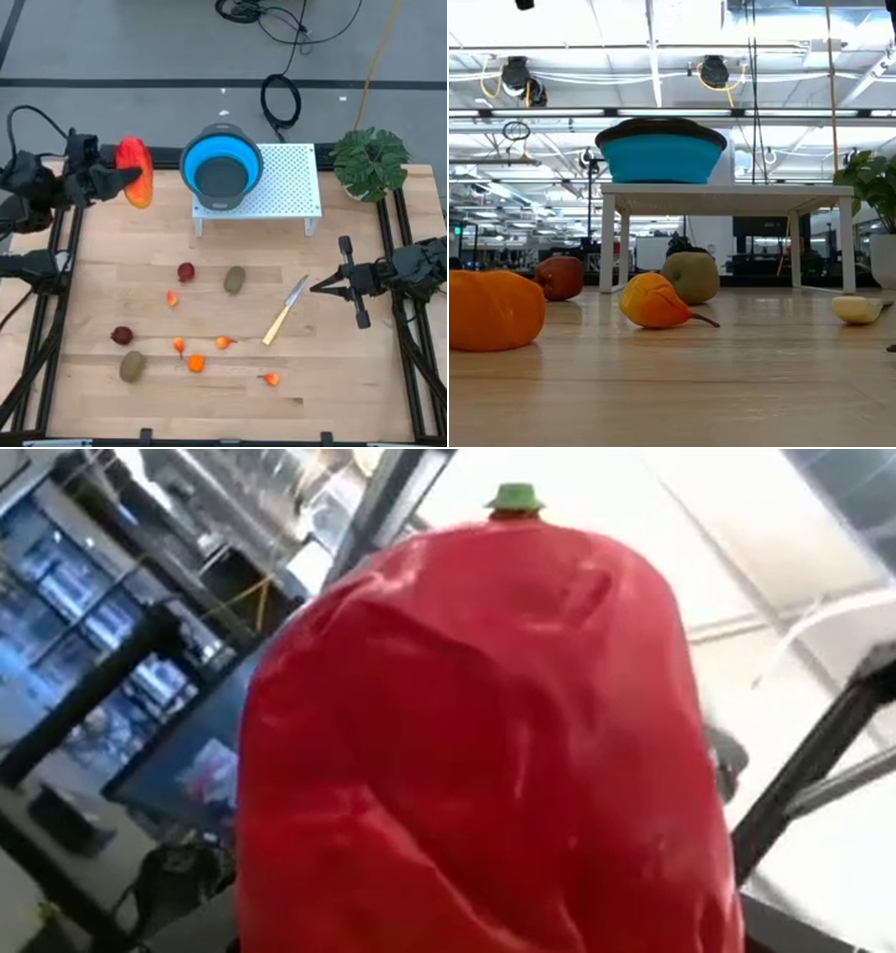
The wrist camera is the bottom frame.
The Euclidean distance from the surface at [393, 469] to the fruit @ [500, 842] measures 248 cm.
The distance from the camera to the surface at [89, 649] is 467 cm.
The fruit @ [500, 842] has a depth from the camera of 7 cm.
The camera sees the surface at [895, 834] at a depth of 316 cm.
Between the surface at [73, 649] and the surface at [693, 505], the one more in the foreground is the surface at [693, 505].
